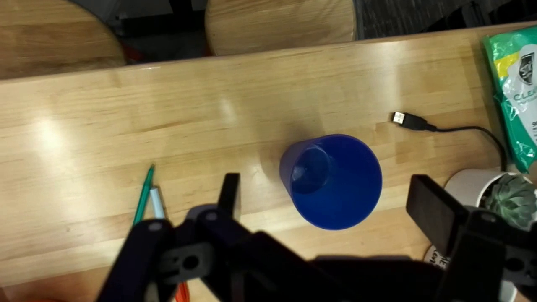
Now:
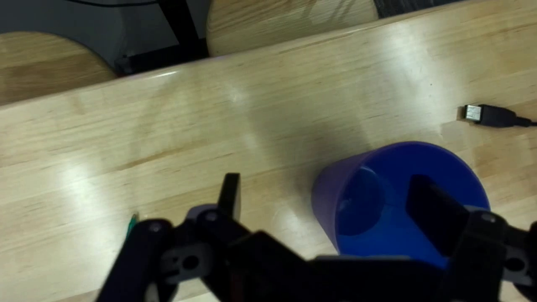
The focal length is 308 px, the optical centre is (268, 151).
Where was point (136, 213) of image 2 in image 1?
[154, 163]
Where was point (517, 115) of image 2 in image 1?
[428, 122]
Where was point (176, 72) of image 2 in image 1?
[192, 64]
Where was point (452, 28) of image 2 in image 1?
[393, 55]
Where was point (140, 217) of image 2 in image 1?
[156, 166]
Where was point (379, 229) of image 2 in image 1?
[322, 190]
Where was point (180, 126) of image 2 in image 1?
[191, 104]
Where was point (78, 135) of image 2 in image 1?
[115, 102]
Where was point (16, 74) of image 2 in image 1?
[26, 32]
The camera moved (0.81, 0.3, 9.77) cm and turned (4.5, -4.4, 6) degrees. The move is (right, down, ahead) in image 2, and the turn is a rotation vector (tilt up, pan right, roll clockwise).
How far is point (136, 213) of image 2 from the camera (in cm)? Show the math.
In image 1: (154, 163)
Lens distortion: small
Corrected for the turn = (154, 163) rotated by (-4.5, 4.4, -6) degrees = (183, 197)
Shift in x = 183 - 136 = 47 px
Pixels from centre = 183 - 268 = -85 px
Depth = (focal length * move right - pixels from centre * move ahead) / shift = (308 * 0.81 - (-85) * 9.77) / 47 = (249.48 - (-830.45)) / 47 = 1079.93 / 47 = 23.0 cm
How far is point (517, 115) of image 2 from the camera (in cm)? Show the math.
In image 1: (428, 122)
Lens distortion: small
Corrected for the turn = (428, 122) rotated by (-4.5, 4.4, -6) degrees = (455, 127)
Shift in x = 455 - 517 = -62 px
Pixels from centre = 455 - 268 = 187 px
Depth = (focal length * move right - pixels from centre * move ahead) / shift = (308 * 0.81 - 187 * 9.77) / (-62) = (249.48 - 1826.99) / (-62) = -1577.51 / (-62) = 25.4 cm
